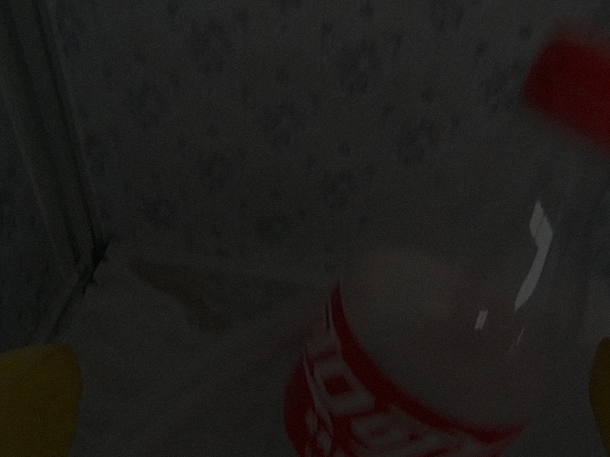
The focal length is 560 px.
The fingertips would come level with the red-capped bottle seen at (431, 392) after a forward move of 1.1 inches.
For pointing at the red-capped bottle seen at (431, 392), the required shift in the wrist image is down.
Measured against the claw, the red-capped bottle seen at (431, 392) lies right.
